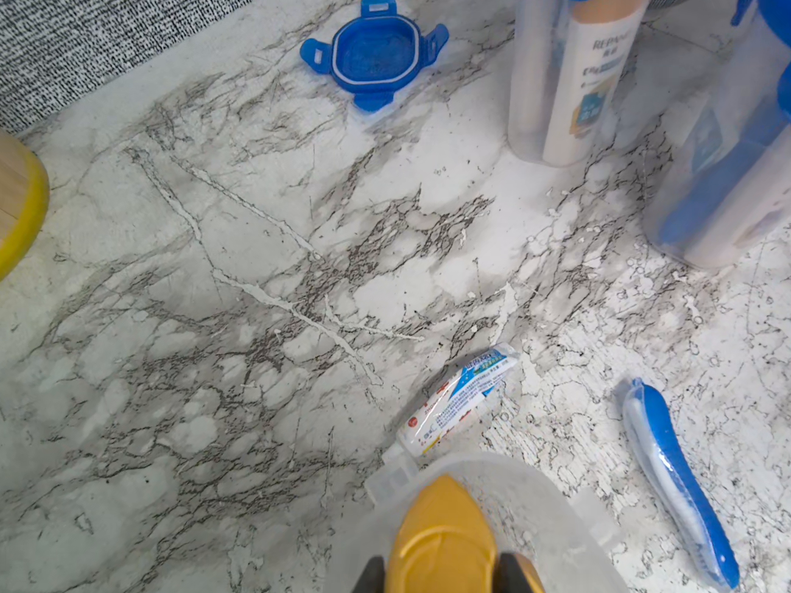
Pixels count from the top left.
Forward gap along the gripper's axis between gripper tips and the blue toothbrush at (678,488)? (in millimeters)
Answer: The blue toothbrush at (678,488) is 100 millimeters ahead.
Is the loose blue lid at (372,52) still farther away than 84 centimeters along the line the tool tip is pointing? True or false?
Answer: False
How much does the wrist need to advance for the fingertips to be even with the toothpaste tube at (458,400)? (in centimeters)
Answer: 14.2 centimeters or so.
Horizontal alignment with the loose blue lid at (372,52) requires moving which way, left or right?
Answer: Looks like left.
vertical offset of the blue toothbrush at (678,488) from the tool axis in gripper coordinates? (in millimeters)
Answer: For the arm to point straight at the blue toothbrush at (678,488), its up/down shift in the end effector's frame is 77 millimeters down.
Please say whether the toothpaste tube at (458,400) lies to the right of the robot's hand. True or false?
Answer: True
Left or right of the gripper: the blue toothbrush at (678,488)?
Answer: It's right for the blue toothbrush at (678,488).
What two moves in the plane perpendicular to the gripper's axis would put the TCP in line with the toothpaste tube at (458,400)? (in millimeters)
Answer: It's 16 millimeters right and 53 millimeters down in the gripper's frame.
